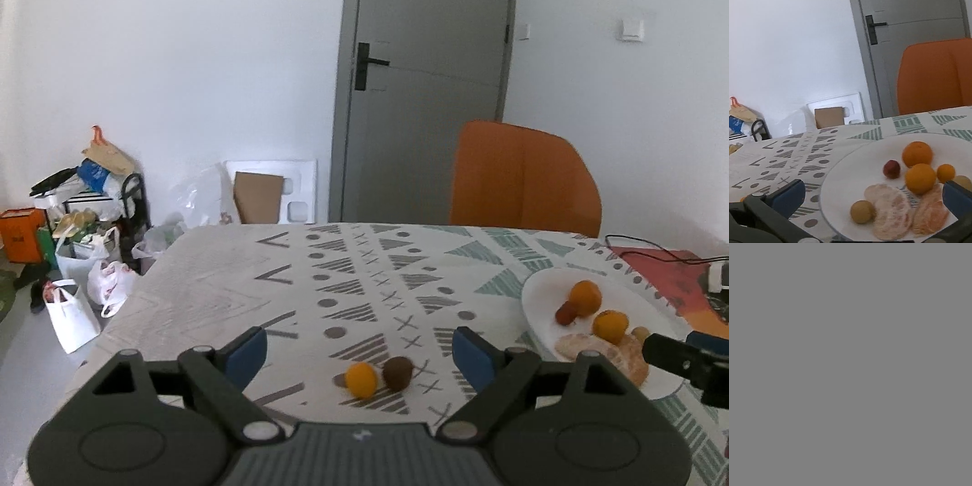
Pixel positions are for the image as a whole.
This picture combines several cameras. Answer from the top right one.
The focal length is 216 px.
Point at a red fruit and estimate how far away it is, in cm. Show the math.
Pixel: (891, 168)
Edge pixels: (891, 159), (891, 179)
Size in the image = 179 - 159 = 20 px
Physical size ≈ 2.7 cm
Depth = focal length * physical size / size in the image = 216 * 2.7 / 20 = 29.2 cm
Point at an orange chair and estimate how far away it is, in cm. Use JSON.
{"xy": [960, 75], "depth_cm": 72.3}
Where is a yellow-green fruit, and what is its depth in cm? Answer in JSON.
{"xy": [862, 212], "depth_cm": 22.1}
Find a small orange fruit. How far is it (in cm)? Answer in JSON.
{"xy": [946, 173], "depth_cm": 25.0}
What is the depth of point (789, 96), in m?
1.759
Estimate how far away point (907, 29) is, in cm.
151.0
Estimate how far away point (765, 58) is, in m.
1.635
